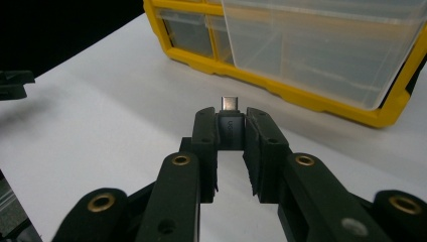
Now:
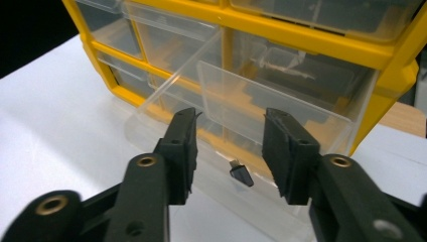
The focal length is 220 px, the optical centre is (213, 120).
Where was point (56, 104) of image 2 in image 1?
[118, 69]
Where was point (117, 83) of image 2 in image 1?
[172, 45]
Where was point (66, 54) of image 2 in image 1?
[125, 34]
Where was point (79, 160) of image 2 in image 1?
[139, 109]
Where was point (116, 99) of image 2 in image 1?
[170, 61]
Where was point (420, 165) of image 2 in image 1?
out of view
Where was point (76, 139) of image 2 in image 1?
[135, 94]
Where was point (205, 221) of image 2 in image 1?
hidden
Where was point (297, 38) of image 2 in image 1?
out of view
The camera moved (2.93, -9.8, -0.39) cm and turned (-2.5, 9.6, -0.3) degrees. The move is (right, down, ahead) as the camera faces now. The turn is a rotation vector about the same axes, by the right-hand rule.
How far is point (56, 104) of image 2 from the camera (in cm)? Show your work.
In image 1: (118, 69)
Lens distortion: small
Corrected for the turn = (118, 69) rotated by (2.5, -9.6, 0.3) degrees = (69, 53)
Shift in y = 53 - 104 = -51 px
Pixels from centre = 53 - 120 = -67 px
Depth = (focal length · move down - pixels from centre · move ahead) / shift = (220 · (-9.8) - (-67) · (-0.39)) / (-51) = (-2156 - 26.13) / (-51) = -2182.13 / (-51) = 42.8 cm
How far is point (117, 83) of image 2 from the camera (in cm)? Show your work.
In image 1: (172, 45)
Lens distortion: small
Corrected for the turn = (172, 45) rotated by (2.5, -9.6, 0.3) degrees = (132, 30)
Shift in y = 30 - 83 = -53 px
Pixels from centre = 30 - 120 = -90 px
Depth = (focal length · move down - pixels from centre · move ahead) / shift = (220 · (-9.8) - (-90) · (-0.39)) / (-53) = (-2156 - 35.1) / (-53) = -2191.1 / (-53) = 41.3 cm
